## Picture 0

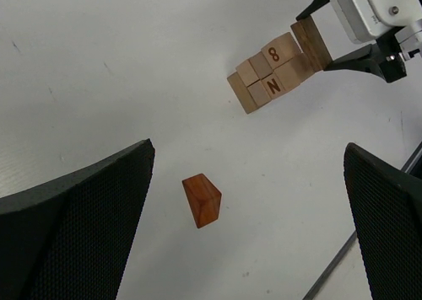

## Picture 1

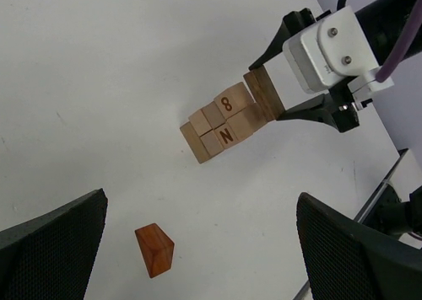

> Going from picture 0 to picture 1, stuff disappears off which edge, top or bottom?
bottom
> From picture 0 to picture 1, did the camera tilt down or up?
up
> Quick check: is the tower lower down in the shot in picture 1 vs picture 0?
yes
